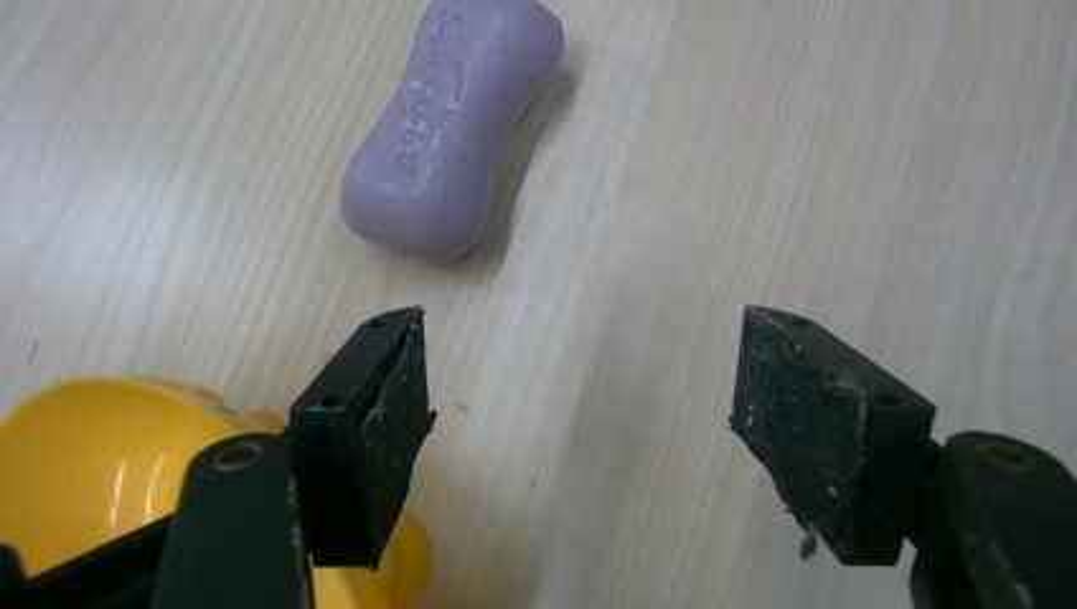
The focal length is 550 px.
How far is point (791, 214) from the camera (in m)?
0.170
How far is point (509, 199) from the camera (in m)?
0.191
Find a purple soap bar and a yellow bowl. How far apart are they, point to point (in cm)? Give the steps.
Purple soap bar: at (453, 123), depth ≈ 16.7 cm
Yellow bowl: at (97, 463), depth ≈ 15.8 cm
Difference in the image plane ≈ 14.3 cm
Depth difference = 16.7 - 15.8 = 0.9 cm
Total distance = √(difference in the image plane² + depth difference²) = √(14.3² + 0.9²) = 14.3 cm
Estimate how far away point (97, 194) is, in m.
0.232
